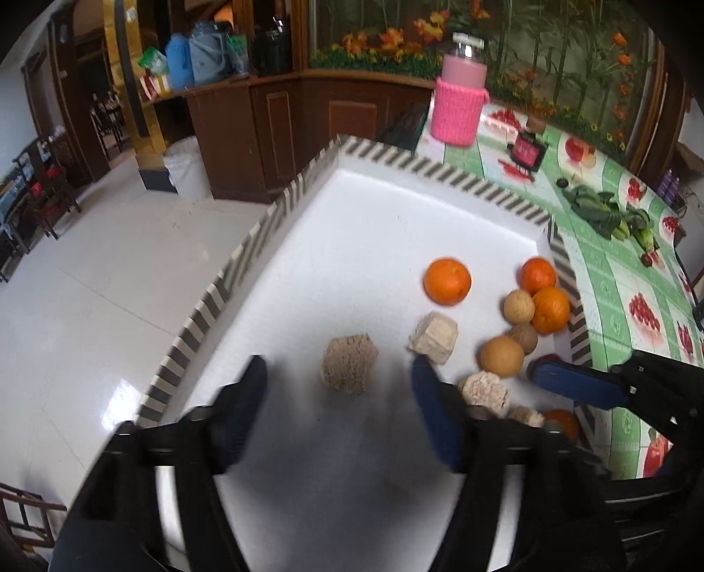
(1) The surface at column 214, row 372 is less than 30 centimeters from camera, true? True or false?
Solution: true
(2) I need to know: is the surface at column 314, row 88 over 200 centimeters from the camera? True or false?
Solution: false
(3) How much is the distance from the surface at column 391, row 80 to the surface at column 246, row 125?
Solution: 70.7 centimeters
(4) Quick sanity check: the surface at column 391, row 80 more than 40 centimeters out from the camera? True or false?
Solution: true
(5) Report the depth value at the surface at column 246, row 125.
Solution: 108.9 centimeters
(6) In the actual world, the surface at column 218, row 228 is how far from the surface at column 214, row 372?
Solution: 142.3 centimeters
